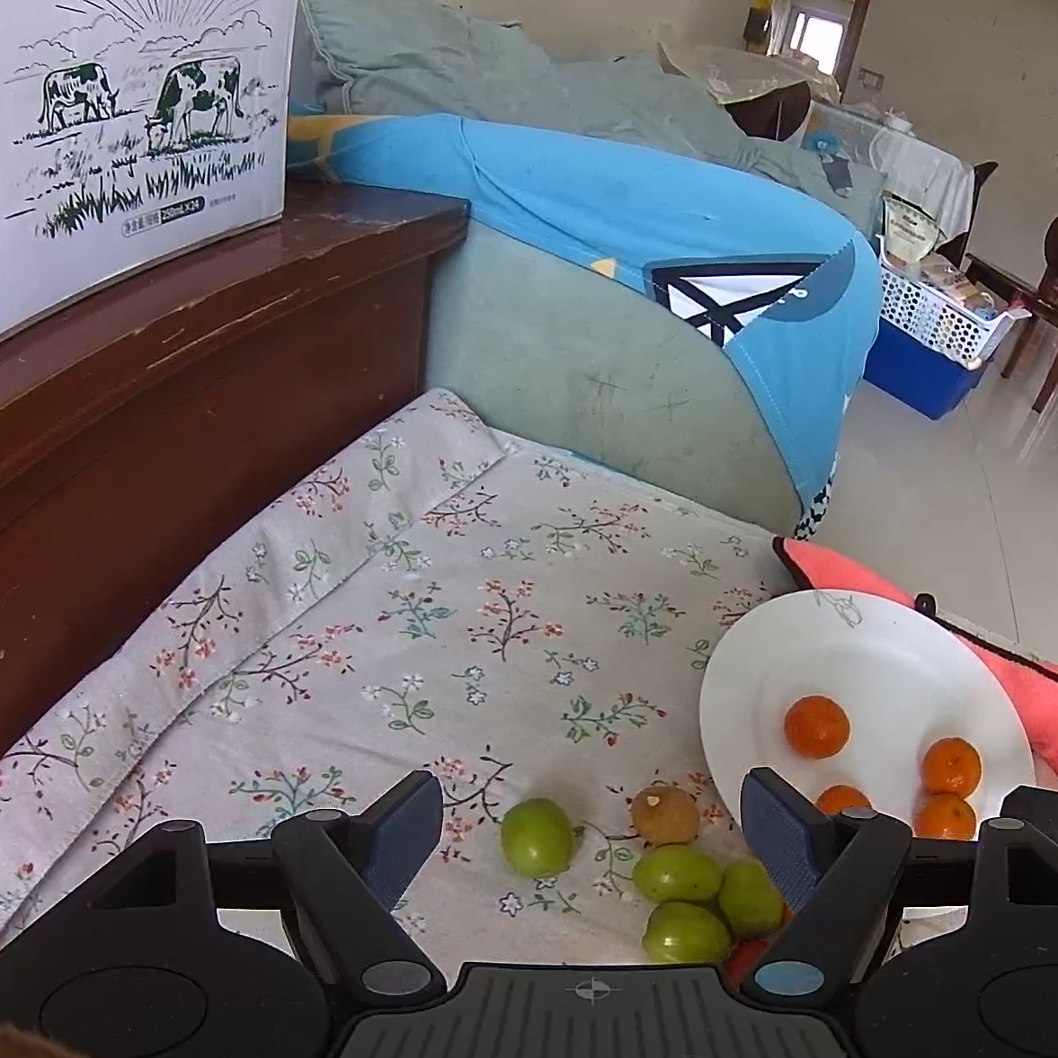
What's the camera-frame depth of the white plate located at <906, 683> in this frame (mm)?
374 mm.

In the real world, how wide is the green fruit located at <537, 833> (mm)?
29 mm.

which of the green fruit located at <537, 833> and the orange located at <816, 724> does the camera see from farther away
The orange.

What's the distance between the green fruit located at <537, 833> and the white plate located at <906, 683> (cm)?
24 cm.

